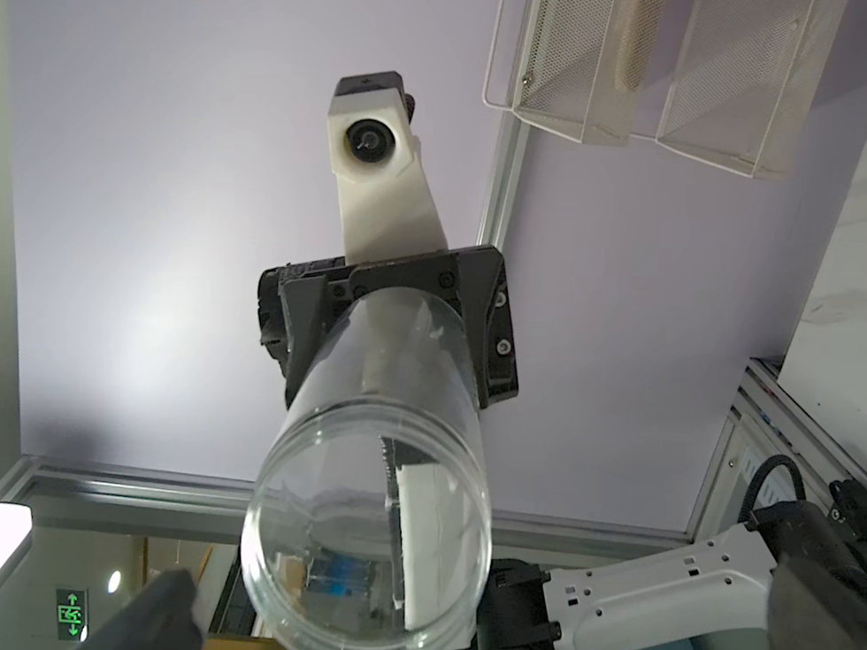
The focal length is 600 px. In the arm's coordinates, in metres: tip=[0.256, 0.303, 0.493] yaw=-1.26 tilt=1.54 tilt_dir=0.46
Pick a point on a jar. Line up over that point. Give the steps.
Jar: pixel (365, 546)
Where the gripper would land: right of the picture
Gap right in the picture ≈ -0.052 m
Gap up in the picture ≈ 0.035 m
Picture right, in the arm's axes = (cos(yaw), sin(yaw)) = (cos(-1.26), sin(-1.26)) = (0.306, -0.952)
Picture up, in the arm's axes = (-sin(yaw), cos(yaw)) = (0.952, 0.306)
Move = gap right × picture right + gap up × picture up = -0.052 × (0.306, -0.952) + 0.035 × (0.952, 0.306) = (0.017, 0.060) m
Goal = tip + move = (0.256, 0.303) + (0.017, 0.060) = (0.273, 0.363) m
Distance to move = √(0.017² + 0.060²) = 0.062 m
Lined up before the move (within 0.02 m)? 0.062 ≥ 0.02, so no
